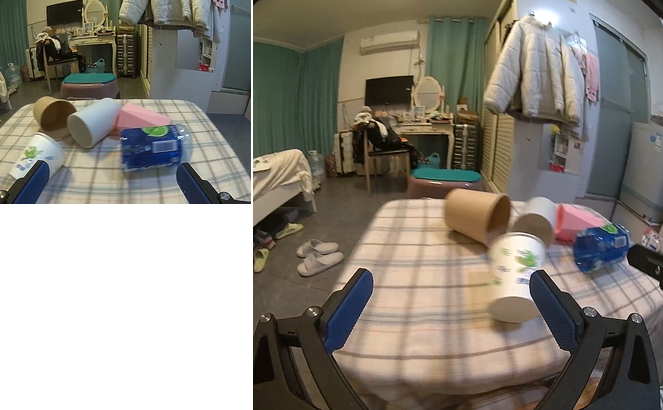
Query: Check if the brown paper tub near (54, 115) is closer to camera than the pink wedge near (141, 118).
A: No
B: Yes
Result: A
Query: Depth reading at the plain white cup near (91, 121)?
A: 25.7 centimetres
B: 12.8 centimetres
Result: A
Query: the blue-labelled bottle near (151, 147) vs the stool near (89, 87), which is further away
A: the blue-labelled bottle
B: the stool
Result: B
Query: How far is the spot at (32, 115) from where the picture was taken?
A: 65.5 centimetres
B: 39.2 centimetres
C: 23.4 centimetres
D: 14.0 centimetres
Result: B
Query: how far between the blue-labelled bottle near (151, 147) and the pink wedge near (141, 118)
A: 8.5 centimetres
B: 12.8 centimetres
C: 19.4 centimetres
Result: A
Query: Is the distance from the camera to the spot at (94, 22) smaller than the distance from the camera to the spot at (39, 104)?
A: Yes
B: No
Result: B
